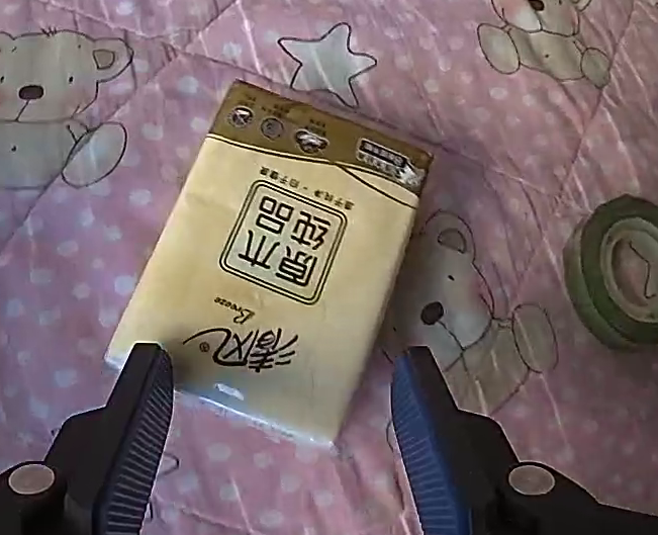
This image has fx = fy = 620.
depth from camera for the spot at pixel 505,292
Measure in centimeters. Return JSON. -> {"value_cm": 17.2}
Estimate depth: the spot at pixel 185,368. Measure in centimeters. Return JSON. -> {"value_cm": 12.4}
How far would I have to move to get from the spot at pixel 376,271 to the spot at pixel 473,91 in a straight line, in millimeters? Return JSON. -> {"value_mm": 84}
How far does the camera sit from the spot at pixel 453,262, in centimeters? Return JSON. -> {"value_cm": 17.1}
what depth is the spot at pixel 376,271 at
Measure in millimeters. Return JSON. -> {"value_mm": 139}
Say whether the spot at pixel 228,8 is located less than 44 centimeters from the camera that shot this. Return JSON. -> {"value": true}
